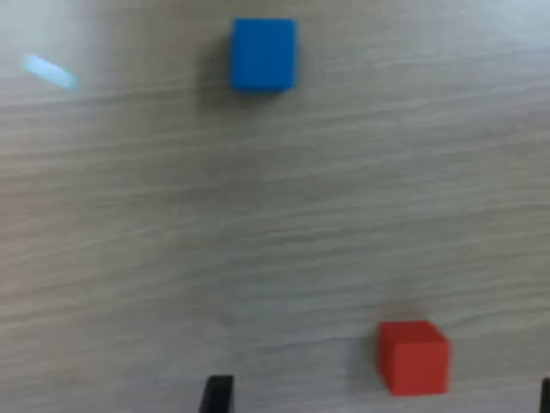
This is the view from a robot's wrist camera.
distance from camera to the surface at column 521, row 170?
Answer:
25.1 cm.
distance camera the surface at column 91, row 354
Answer:
24.9 cm.
Camera-to-surface at column 363, row 71 range?
Answer:
23.7 cm.
How far into the scene is the surface at column 408, row 87, counting from the camera?
Answer:
24.0 cm.
Estimate the camera's range to the surface at column 342, row 21.
Answer:
23.3 cm.
Camera-to-surface at column 464, row 123 range?
Answer:
24.5 cm.
What distance separates the surface at column 419, row 117 from the camera?
Answer:
24.3 cm.
I want to know how far the surface at column 521, row 170 is from the surface at column 419, row 117.
Answer:
5.6 cm.
